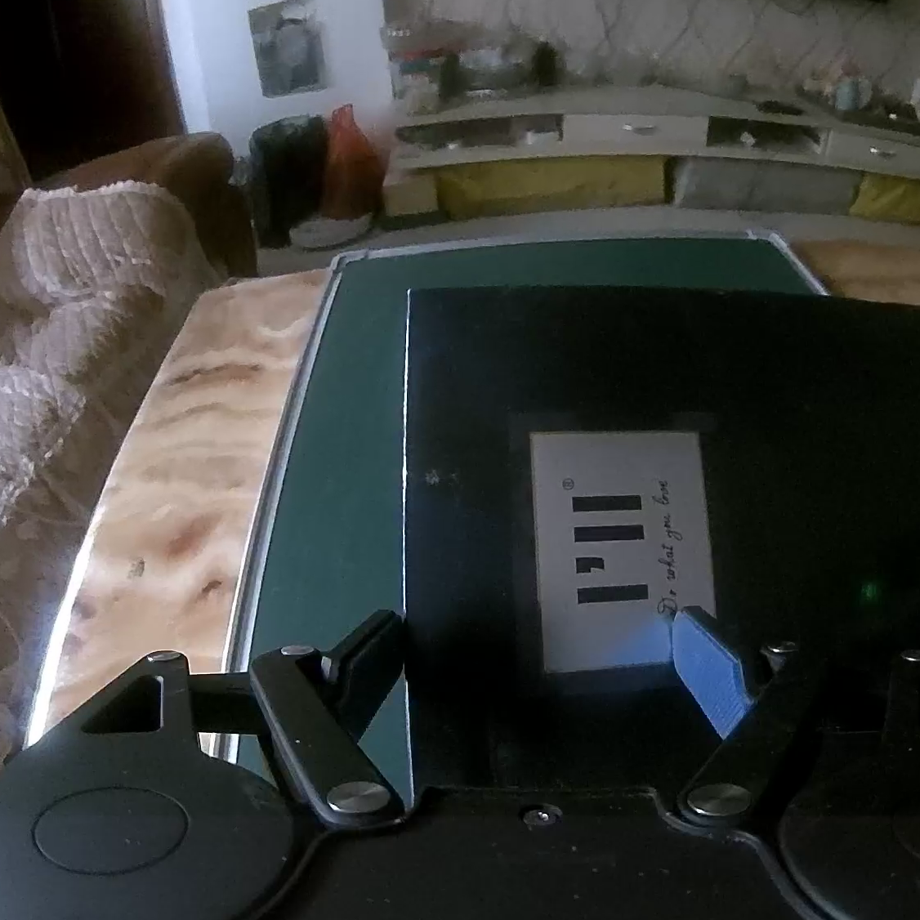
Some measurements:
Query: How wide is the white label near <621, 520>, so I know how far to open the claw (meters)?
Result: My estimate is 0.043 meters.
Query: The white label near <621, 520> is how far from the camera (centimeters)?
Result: Maybe 14.6 centimeters.
